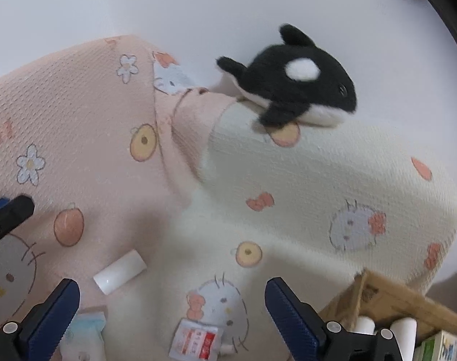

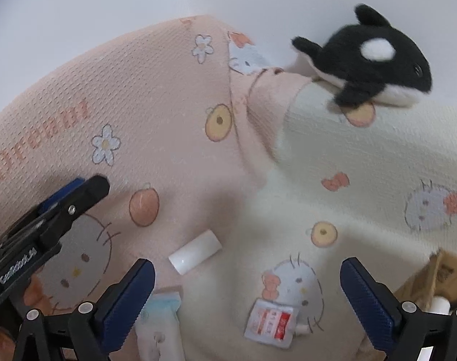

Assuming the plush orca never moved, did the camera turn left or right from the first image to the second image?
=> left
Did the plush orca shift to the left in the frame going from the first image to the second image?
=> no
